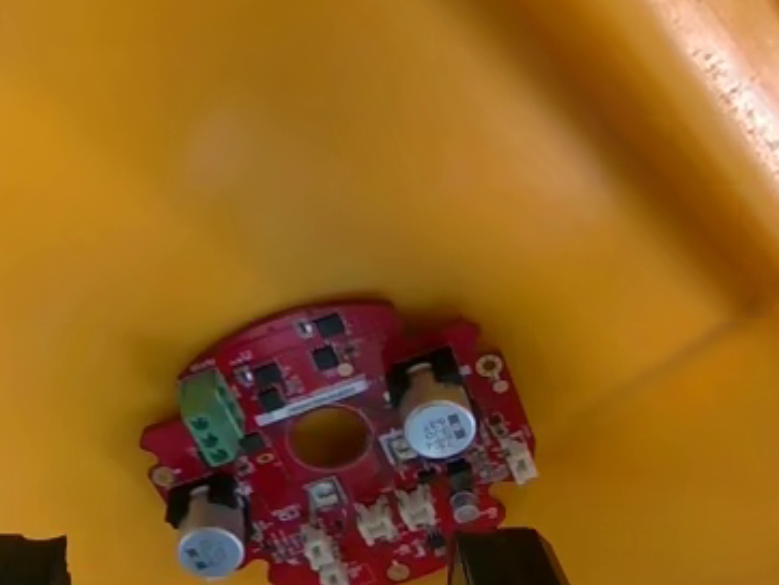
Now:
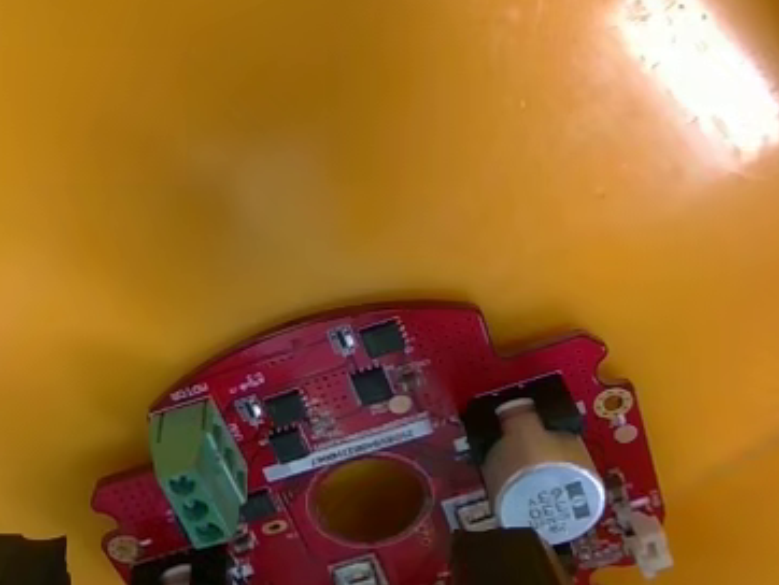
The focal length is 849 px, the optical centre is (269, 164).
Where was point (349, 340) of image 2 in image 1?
[308, 328]
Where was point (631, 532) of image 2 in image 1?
[508, 454]
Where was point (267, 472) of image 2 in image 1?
[258, 419]
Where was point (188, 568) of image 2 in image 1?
[207, 488]
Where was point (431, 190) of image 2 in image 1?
[353, 228]
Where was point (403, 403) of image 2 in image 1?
[347, 368]
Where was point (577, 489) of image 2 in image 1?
[455, 418]
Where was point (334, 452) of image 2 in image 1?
[303, 404]
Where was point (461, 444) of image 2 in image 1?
[387, 395]
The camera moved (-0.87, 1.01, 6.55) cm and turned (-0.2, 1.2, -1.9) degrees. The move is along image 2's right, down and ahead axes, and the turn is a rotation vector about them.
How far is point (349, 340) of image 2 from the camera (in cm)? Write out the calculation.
In image 1: (308, 328)
Lens distortion: small
Without the rotation = (308, 328) rotated by (0.2, -1.2, 1.9) degrees = (285, 326)
Shift in x = 285 - 349 = -64 px
Pixels from centre = 285 - 269 = 16 px
Depth = (focal length * move right - pixels from centre * move ahead) / shift = (849 * (-0.87) - 16 * 6.55) / (-64) = (-738.63 - 104.8) / (-64) = -843.43 / (-64) = 13.2 cm
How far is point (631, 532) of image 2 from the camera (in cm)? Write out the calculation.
In image 1: (508, 454)
Lens distortion: small
Without the rotation = (508, 454) rotated by (0.2, -1.2, 1.9) degrees = (479, 457)
Shift in x = 479 - 631 = -152 px
Pixels from centre = 479 - 269 = 210 px
Depth = (focal length * move right - pixels from centre * move ahead) / shift = (849 * (-0.87) - 210 * 6.55) / (-152) = (-738.63 - 1375.5) / (-152) = -2114.13 / (-152) = 13.9 cm
